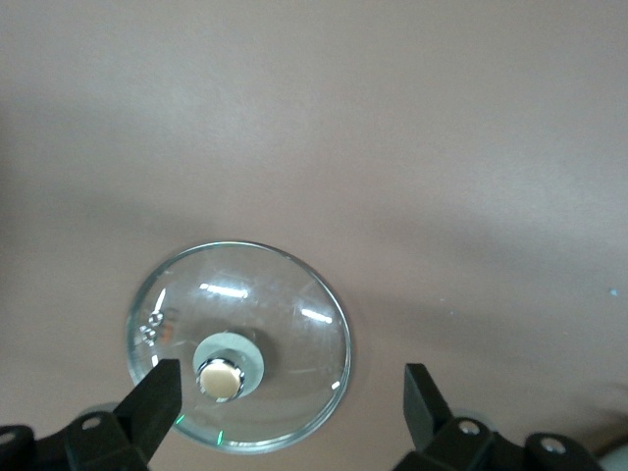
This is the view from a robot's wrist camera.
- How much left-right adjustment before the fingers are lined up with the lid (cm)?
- Left by 5.7 centimeters
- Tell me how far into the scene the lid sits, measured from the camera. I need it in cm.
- 40.0 centimeters
